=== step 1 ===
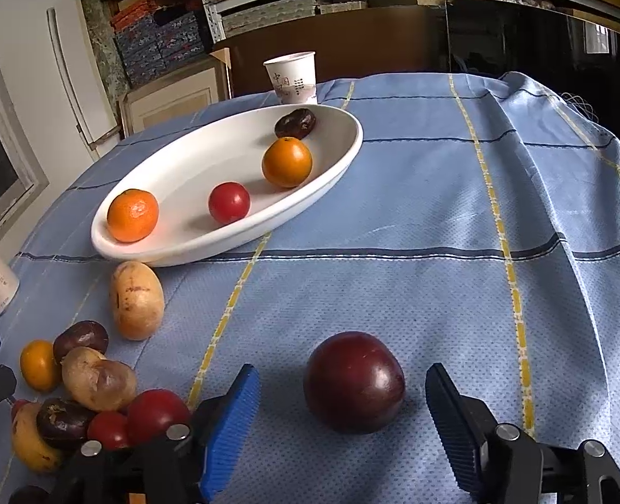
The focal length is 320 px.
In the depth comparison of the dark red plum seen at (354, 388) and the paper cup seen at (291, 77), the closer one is the dark red plum.
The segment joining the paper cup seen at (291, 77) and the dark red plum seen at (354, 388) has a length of 0.415m.
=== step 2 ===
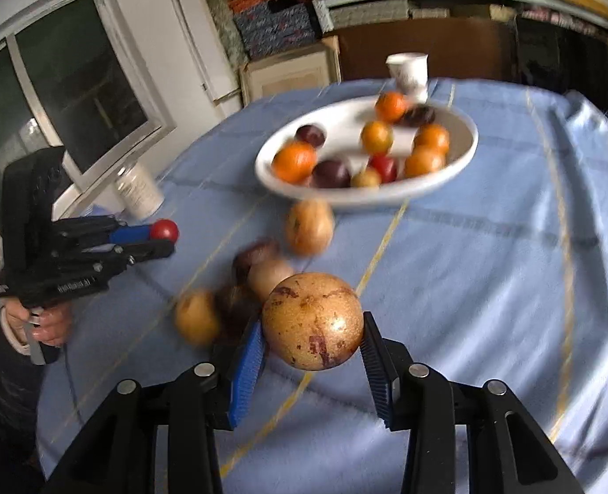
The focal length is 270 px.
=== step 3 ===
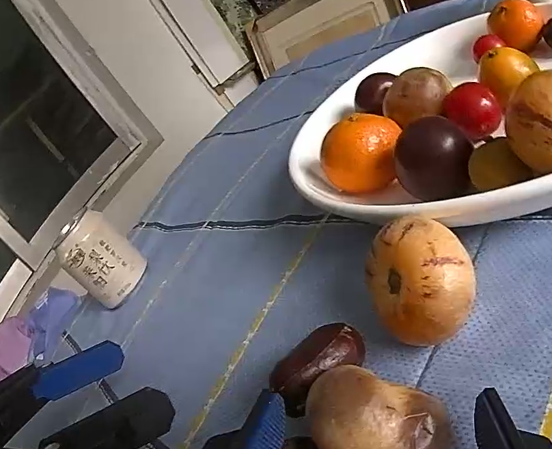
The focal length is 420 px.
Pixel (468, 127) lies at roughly 0.199m from the camera.
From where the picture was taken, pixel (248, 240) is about 0.307m away.
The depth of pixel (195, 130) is 1.548m.
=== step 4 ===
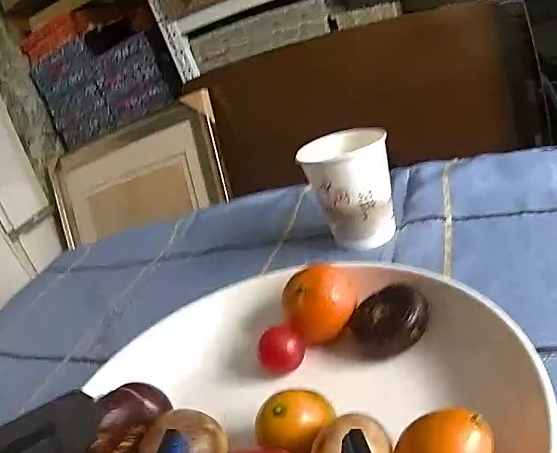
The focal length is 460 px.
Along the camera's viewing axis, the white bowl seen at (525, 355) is 0.173m out.
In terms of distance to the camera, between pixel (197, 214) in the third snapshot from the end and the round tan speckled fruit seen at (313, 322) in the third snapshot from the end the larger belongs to pixel (197, 214) in the third snapshot from the end.
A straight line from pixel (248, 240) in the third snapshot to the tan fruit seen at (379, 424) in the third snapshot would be 0.216m long.
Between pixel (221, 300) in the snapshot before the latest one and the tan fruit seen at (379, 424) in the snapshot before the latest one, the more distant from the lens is pixel (221, 300) in the snapshot before the latest one.
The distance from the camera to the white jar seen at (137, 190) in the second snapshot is 0.367m.
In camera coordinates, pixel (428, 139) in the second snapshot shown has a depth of 0.230m.
